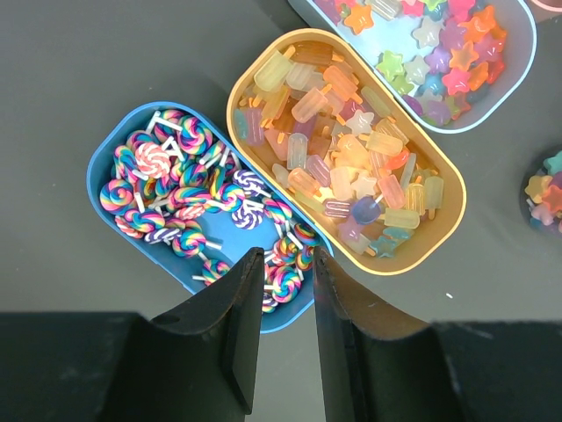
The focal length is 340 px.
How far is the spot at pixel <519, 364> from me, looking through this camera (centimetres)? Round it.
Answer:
3
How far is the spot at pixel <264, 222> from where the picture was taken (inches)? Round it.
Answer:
11
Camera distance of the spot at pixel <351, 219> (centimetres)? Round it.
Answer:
28
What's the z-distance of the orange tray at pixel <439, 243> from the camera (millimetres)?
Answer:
260
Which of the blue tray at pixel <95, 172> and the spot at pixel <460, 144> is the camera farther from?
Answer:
spot at pixel <460, 144>
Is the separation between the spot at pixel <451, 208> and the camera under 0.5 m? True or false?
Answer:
True
